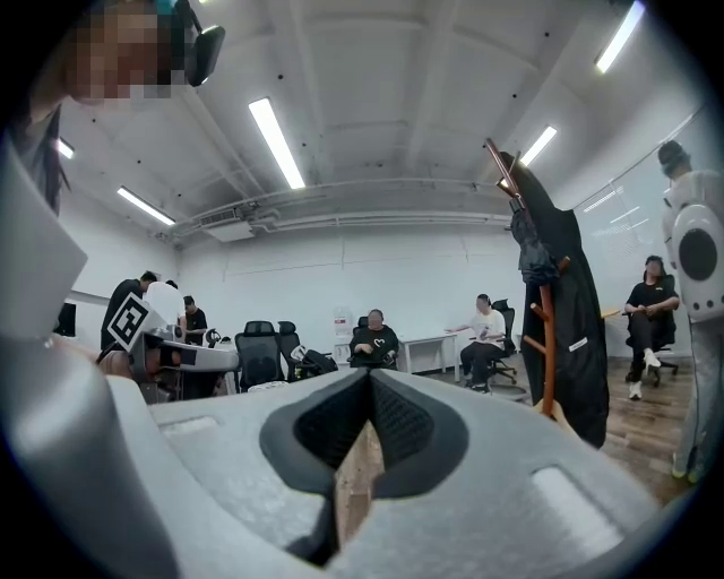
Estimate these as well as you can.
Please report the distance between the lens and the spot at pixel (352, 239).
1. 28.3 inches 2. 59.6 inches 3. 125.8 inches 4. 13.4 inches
3.
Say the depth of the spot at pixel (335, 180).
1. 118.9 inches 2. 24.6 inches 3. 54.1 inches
1.
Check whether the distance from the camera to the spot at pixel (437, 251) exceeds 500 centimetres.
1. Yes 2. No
2.
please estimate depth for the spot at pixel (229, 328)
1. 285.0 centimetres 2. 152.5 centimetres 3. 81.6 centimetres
1.
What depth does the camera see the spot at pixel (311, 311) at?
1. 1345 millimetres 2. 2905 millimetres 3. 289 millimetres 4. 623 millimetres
2.
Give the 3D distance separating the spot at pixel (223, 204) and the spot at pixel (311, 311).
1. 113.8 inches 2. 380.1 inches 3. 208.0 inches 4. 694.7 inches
1.
